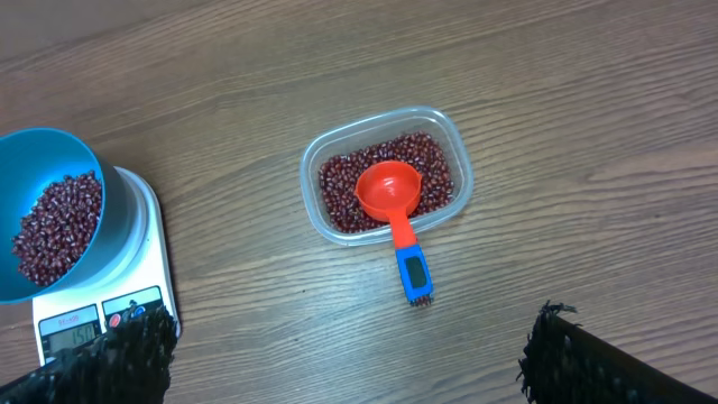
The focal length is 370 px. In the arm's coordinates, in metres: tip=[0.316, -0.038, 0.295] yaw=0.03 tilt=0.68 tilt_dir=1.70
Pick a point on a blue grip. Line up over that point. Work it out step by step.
Blue grip: pixel (417, 284)
Where the gripper would land: (378, 301)
Gap right in the image ≈ 0.033 m
Gap up in the image ≈ 0.017 m
Image right, in the arm's axes = (cos(yaw), sin(yaw)) = (cos(0.03), sin(0.03)) = (1.000, 0.030)
Image up, in the arm's axes = (-sin(yaw), cos(yaw)) = (-0.030, 1.000)
Move = gap right * image right + gap up * image up = 0.033 * (1.000, 0.030) + 0.017 * (-0.030, 1.000) = (0.032, 0.018) m
Target = tip + move = (0.316, -0.038) + (0.032, 0.018) = (0.348, -0.020) m
Distance to move = sqrt(0.032^2 + 0.018^2) = 0.037 m
Already lined up (within 0.02 m)? 0.037 >= 0.02, so no
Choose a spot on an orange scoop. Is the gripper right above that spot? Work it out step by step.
Orange scoop: pixel (387, 191)
Where the gripper would land: (378, 301)
Gap right in the image ≈ 0.009 m
Gap up in the image ≈ 0.113 m
Image right, in the arm's axes = (cos(yaw), sin(yaw)) = (cos(0.03), sin(0.03)) = (1.000, 0.030)
Image up, in the arm's axes = (-sin(yaw), cos(yaw)) = (-0.030, 1.000)
Move = gap right * image right + gap up * image up = 0.009 * (1.000, 0.030) + 0.113 * (-0.030, 1.000) = (0.006, 0.113) m
Target = tip + move = (0.316, -0.038) + (0.006, 0.113) = (0.322, 0.075) m
Distance to move = sqrt(0.006^2 + 0.113^2) = 0.113 m
Lined up (within 0.02 m)? 0.113 >= 0.02, so no
